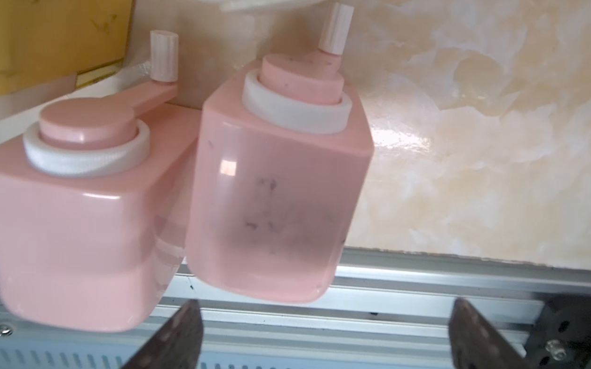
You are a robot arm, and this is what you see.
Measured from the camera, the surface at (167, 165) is 0.121 metres away.
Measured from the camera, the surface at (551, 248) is 0.194 metres away.
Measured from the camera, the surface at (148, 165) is 0.118 metres away.
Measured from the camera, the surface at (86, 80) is 0.141 metres away.
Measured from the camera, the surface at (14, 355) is 0.286 metres away.
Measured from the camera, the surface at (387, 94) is 0.156 metres away.
